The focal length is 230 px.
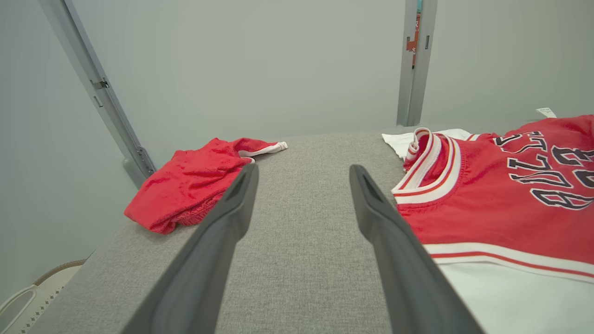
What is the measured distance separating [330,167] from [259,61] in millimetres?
487

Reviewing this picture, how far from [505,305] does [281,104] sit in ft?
2.236

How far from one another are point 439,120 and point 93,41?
3.697 feet

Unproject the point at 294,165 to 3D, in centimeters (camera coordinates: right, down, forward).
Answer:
(-0.2, 0.8, 36.0)

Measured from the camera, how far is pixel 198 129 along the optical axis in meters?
0.813

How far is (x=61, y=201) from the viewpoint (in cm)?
56.0

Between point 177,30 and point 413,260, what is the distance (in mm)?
815

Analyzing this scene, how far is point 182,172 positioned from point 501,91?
87.8cm

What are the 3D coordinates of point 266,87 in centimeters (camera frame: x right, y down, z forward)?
(-9.6, -23.2, 71.9)

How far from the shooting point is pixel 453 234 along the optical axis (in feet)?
0.684

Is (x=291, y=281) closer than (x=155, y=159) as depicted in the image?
Yes

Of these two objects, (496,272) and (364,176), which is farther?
(496,272)

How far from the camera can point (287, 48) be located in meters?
0.655

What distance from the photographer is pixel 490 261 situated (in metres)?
0.185

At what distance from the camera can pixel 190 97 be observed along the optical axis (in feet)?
2.476

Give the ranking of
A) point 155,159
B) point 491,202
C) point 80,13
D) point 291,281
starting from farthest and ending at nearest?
point 155,159
point 80,13
point 491,202
point 291,281

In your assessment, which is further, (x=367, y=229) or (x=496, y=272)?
(x=496, y=272)

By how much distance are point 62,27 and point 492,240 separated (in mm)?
1016

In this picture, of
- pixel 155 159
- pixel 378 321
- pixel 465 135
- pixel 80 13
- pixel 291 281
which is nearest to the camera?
pixel 378 321

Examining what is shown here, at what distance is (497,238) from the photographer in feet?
0.640

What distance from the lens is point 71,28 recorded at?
2.085 ft

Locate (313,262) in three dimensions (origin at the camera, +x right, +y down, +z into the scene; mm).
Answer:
(17, 97, 217)

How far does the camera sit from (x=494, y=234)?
0.198 m
